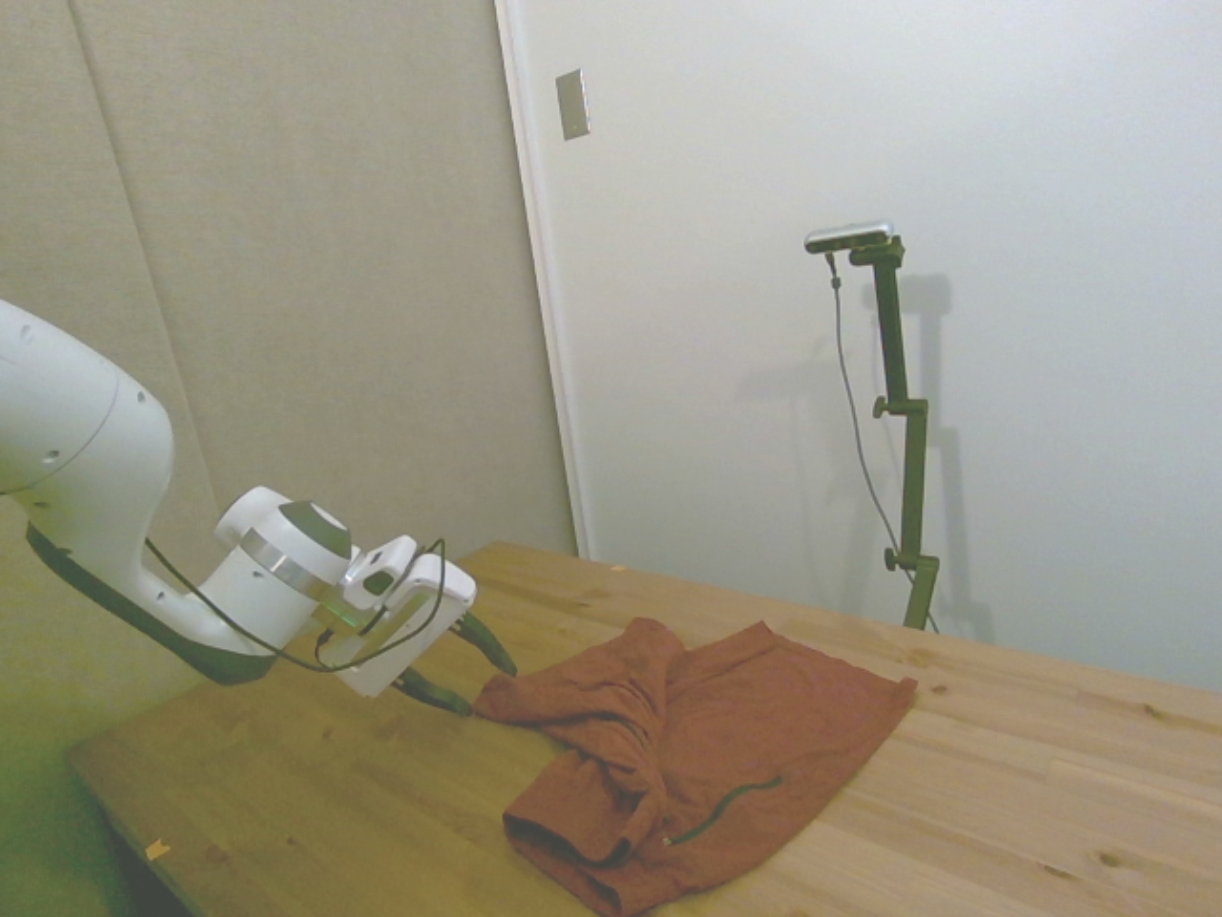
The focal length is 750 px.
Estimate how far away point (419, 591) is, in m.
0.81
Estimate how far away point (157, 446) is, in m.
0.54
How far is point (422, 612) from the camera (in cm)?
81.9
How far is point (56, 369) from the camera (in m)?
0.47
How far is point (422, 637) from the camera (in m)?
0.83
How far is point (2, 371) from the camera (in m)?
0.45
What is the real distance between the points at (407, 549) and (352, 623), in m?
0.10
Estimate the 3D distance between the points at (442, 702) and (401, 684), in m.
0.05
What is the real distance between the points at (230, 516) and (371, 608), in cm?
17.2
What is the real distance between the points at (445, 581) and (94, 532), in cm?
33.8
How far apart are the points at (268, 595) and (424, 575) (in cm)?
16.0
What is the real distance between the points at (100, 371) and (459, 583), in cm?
40.6
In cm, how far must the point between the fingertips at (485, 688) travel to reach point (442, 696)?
5.2
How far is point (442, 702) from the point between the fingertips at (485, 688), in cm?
5.3
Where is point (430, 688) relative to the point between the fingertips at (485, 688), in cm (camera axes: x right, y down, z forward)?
-6.4, -0.2, -0.7
